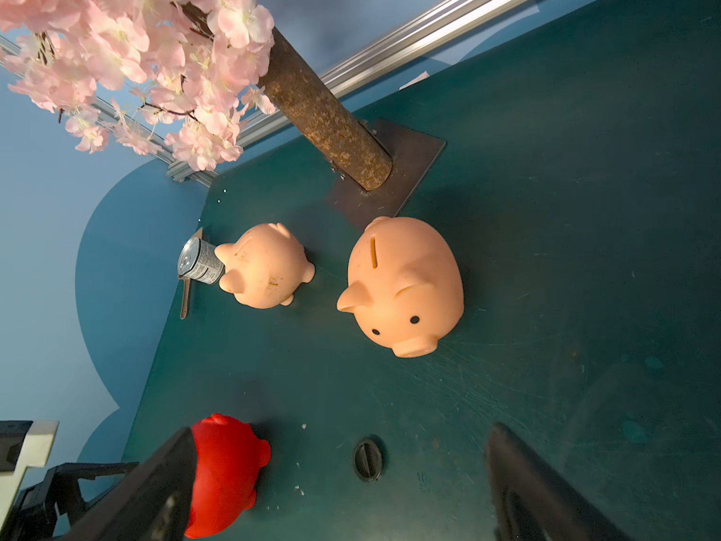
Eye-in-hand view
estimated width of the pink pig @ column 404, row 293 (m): 0.11
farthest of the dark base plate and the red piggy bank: dark base plate
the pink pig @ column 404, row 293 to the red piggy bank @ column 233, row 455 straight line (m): 0.27
